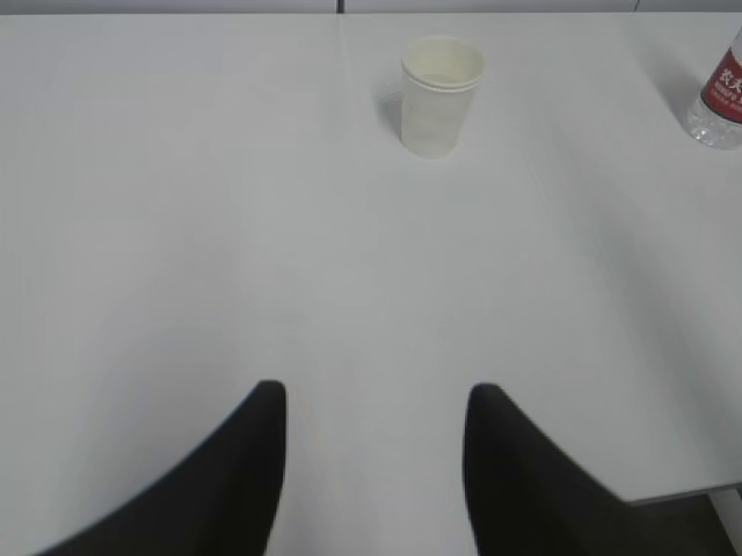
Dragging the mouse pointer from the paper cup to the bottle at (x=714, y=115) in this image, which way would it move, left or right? Right
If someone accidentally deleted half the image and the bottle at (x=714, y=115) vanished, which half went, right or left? Right
